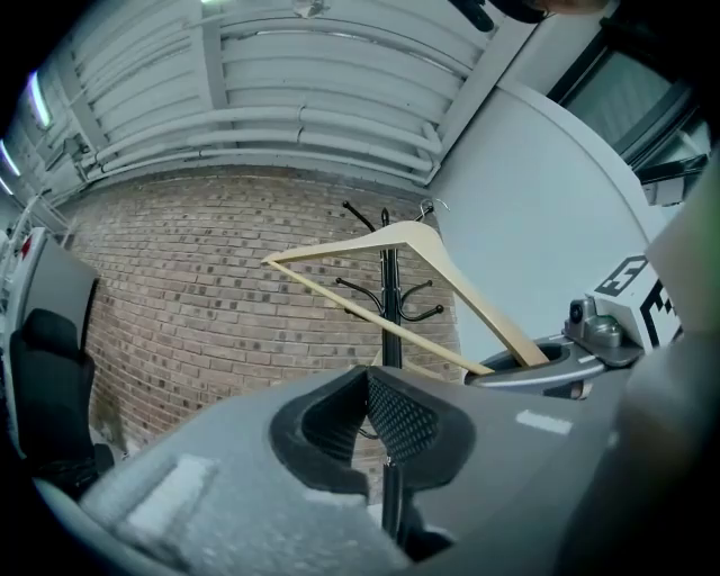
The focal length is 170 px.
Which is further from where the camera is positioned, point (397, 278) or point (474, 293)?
point (397, 278)

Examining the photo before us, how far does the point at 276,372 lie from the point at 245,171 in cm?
137.1

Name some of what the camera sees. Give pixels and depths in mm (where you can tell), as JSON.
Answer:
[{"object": "hanger", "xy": [419, 240]}, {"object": "rack", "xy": [389, 294], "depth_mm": 447}]

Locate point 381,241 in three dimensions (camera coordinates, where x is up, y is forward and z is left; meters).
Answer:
(0.061, 0.217, -0.026)

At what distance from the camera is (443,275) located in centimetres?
16.5

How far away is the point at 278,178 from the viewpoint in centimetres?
101.4

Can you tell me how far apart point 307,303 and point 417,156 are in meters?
1.365

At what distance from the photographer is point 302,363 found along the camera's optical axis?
709 millimetres

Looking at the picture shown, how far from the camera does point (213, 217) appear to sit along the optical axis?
0.802 meters

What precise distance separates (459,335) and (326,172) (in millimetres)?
1481

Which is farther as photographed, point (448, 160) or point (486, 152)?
point (448, 160)

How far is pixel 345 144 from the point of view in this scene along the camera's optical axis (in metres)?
0.907

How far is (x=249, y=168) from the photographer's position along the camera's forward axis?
98.8 cm

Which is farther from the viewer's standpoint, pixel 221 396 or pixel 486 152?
pixel 486 152

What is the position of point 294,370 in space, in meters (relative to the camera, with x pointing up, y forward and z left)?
(-0.375, 0.691, 0.305)

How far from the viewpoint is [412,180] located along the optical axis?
1.315 meters

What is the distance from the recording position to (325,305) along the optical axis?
0.824m

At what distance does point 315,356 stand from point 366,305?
1.161 ft
